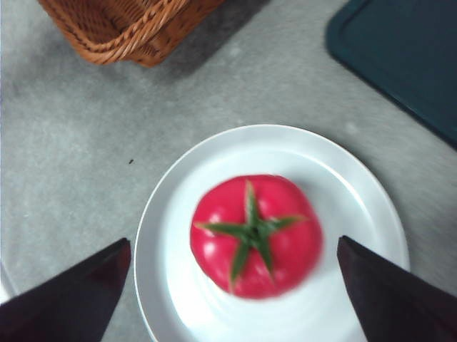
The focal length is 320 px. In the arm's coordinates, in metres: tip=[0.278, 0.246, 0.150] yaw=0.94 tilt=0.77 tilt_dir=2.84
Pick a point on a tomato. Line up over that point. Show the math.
Tomato: at (255, 234)
Spot straight below the gripper: (263, 257)
Gap right in the image ≈ -0.003 m
Gap up in the image ≈ 0.011 m
Image right, in the arm's axes = (cos(yaw), sin(yaw)) = (cos(0.94), sin(0.94)) = (0.590, 0.808)
Image up, in the arm's axes = (-sin(yaw), cos(yaw)) = (-0.808, 0.590)
Move = gap right × image right + gap up × image up = -0.003 × (0.590, 0.808) + 0.011 × (-0.808, 0.590) = (-0.011, 0.004) m
Goal = tip + move = (0.278, 0.246) + (-0.011, 0.004) = (0.267, 0.250) m
Distance to move = √((-0.011)² + 0.004²) = 0.012 m
Lined up to begin with (within 0.02 m)? 0.012 < 0.02, so yes
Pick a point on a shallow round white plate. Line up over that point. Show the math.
Shallow round white plate: at (183, 306)
Spot straight below the gripper: (263, 257)
Gap right in the image ≈ -0.075 m
Gap up in the image ≈ -0.028 m
Image right, in the arm's axes = (cos(yaw), sin(yaw)) = (cos(0.94), sin(0.94)) = (0.590, 0.808)
Image up, in the arm's axes = (-sin(yaw), cos(yaw)) = (-0.808, 0.590)
Move = gap right × image right + gap up × image up = -0.075 × (0.590, 0.808) + (-0.028) × (-0.808, 0.590) = (-0.022, -0.077) m
Goal = tip + move = (0.278, 0.246) + (-0.022, -0.077) = (0.256, 0.169) m
Distance to move = √((-0.022)² + (-0.077)²) = 0.080 m
Lined up to begin with (within 0.02 m)? 0.080 ≥ 0.02, so no
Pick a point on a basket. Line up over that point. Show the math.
Basket: at (108, 31)
Spot straight below the gripper: (263, 257)
Gap right in the image ≈ -0.151 m
Gap up in the image ≈ 0.215 m
Image right, in the arm's axes = (cos(yaw), sin(yaw)) = (cos(0.94), sin(0.94)) = (0.590, 0.808)
Image up, in the arm's axes = (-sin(yaw), cos(yaw)) = (-0.808, 0.590)
Move = gap right × image right + gap up × image up = -0.151 × (0.590, 0.808) + 0.215 × (-0.808, 0.590) = (-0.263, 0.005) m
Goal = tip + move = (0.278, 0.246) + (-0.263, 0.005) = (0.015, 0.251) m
Distance to move = √((-0.263)² + 0.005²) = 0.263 m
Lined up to begin with (within 0.02 m)? 0.263 ≥ 0.02, so no
